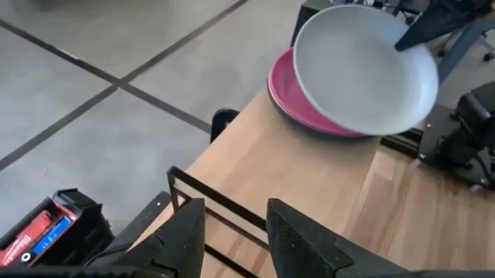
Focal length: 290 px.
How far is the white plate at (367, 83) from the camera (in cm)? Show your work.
Physical size ≈ 19.5 cm
Opposite edges: (311, 17), (417, 123)
Apparent size = √((417 − 311)² + (123 − 17)²) = 150 px
Depth = focal length × physical size ÷ apparent size = 290 × 19.5 ÷ 150 = 37.7 cm
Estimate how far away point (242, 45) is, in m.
2.476
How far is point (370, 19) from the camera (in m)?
0.406
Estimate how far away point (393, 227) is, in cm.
49.0
